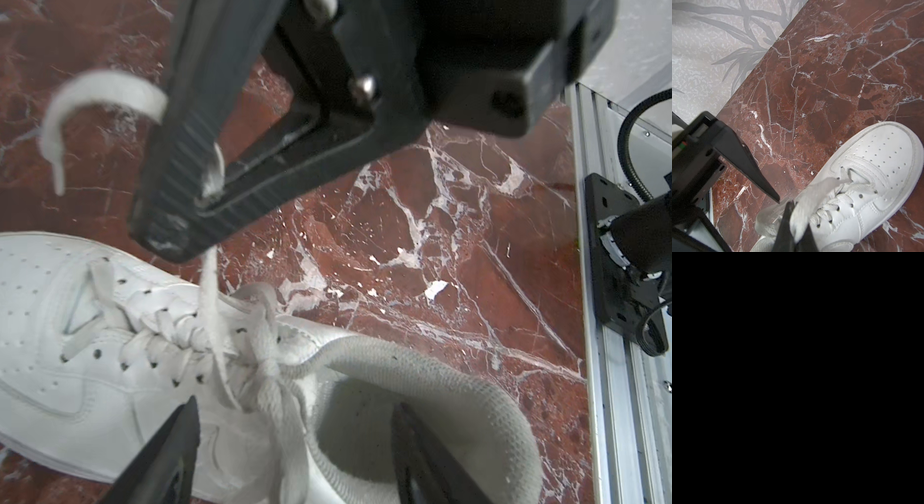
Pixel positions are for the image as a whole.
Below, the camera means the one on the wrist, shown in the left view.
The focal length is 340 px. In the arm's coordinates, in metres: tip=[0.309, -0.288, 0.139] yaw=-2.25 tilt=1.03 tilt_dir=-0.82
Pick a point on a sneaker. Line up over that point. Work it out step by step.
Sneaker: at (28, 338)
Going straight down, the gripper lands at: (277, 428)
Error right in the image: about -0.103 m
Error up in the image: about 0.035 m
Image right, in the arm's axes = (cos(yaw), sin(yaw)) = (cos(-2.25), sin(-2.25)) = (-0.628, -0.778)
Image up, in the arm's axes = (-sin(yaw), cos(yaw)) = (0.778, -0.628)
Move = error right * image right + error up * image up = -0.103 * (-0.628, -0.778) + 0.035 * (0.778, -0.628) = (0.092, 0.058) m
Target = tip + move = (0.309, -0.288) + (0.092, 0.058) = (0.401, -0.230) m
Distance to move = sqrt(0.092^2 + 0.058^2) = 0.109 m
Lined up to begin with (within 0.02 m)? 0.109 >= 0.02, so no
